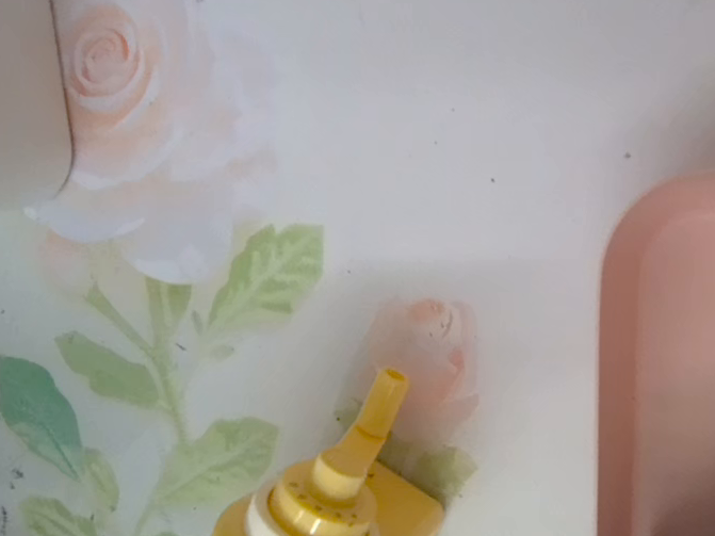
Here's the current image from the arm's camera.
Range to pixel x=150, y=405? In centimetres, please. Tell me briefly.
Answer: The camera sees pixel x=150, y=405 at a depth of 29.9 cm.
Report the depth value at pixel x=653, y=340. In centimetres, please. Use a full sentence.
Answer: The distance between the camera and pixel x=653, y=340 comes out to 21.1 cm.
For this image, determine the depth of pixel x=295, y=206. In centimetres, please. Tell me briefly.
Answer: Pixel x=295, y=206 appears at a camera distance of 26.6 cm.
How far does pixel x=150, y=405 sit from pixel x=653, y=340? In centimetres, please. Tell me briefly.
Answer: From pixel x=653, y=340 to pixel x=150, y=405 it is 19.1 cm.
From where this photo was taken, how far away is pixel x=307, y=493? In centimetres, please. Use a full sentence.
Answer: The estimated depth of pixel x=307, y=493 from the camera is 19.2 cm.
